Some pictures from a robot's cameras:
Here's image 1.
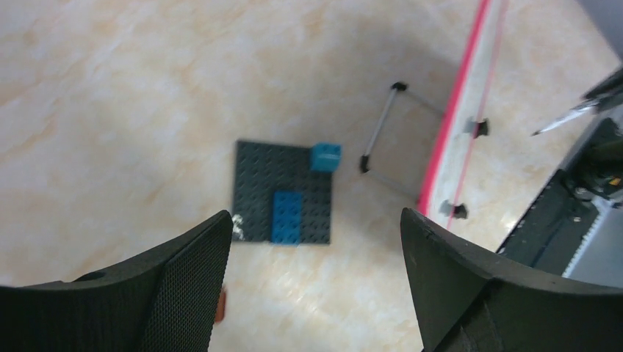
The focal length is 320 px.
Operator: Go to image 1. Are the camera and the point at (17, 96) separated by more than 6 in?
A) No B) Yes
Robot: B) Yes
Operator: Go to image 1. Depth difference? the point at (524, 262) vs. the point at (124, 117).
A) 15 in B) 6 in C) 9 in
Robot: B) 6 in
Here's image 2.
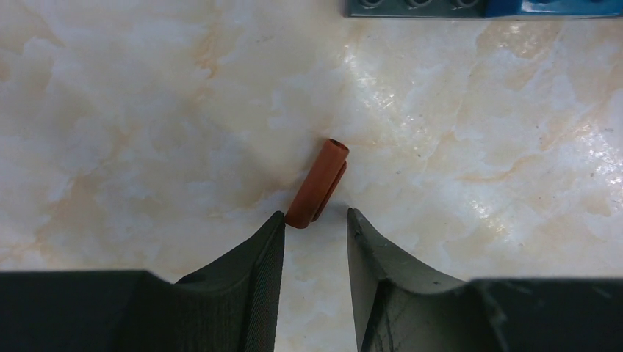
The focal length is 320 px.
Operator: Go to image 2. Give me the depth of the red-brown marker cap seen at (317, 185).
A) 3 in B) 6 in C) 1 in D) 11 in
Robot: B) 6 in
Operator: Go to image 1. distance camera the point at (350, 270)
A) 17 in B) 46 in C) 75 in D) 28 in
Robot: A) 17 in
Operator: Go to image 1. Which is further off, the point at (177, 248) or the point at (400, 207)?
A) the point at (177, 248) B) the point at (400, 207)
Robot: B) the point at (400, 207)
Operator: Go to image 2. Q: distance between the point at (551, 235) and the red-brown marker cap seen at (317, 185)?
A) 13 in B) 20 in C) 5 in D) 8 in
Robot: C) 5 in
